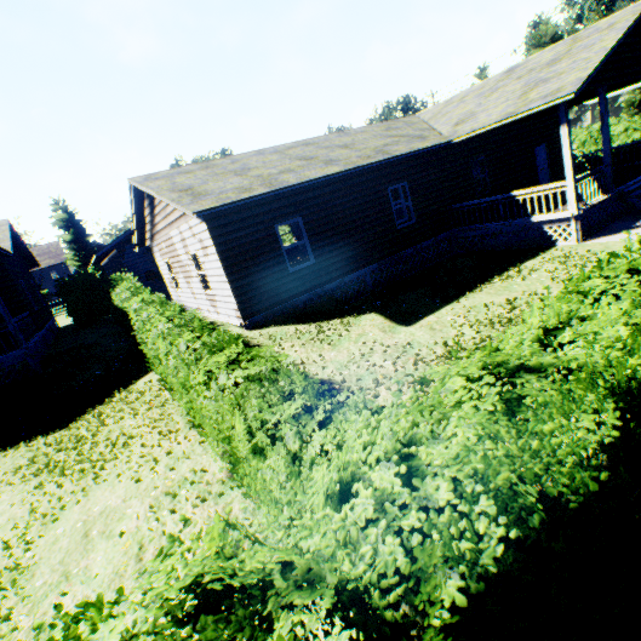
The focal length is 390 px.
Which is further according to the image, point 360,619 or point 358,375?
point 358,375

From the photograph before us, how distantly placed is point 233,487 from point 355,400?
8.55 feet

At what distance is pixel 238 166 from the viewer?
47.5ft

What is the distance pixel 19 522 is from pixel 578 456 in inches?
331

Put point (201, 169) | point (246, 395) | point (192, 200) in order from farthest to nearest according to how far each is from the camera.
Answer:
point (201, 169) → point (192, 200) → point (246, 395)

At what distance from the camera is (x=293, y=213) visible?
12784 millimetres

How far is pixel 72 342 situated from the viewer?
1747 centimetres

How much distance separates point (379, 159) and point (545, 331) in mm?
10513

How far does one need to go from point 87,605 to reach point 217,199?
32.8 ft

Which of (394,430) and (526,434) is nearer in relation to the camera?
(526,434)

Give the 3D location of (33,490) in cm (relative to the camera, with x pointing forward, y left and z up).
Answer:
(745, 552, -326)

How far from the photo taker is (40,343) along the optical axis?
1654cm

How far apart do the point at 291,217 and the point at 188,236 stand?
3675mm

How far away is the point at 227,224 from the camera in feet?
38.3

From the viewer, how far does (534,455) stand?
2.38 meters

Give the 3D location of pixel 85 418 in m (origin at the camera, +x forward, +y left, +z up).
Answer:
(9.52, 5.76, -2.40)

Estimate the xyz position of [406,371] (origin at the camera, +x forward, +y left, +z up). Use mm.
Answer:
(8026, -1791, -1055)

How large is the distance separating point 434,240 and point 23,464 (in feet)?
49.1

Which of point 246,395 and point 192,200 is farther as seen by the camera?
point 192,200

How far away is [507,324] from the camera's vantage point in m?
8.69

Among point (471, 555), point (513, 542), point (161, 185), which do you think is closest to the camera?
point (471, 555)

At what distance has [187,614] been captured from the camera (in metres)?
2.22

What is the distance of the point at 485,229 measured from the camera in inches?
606
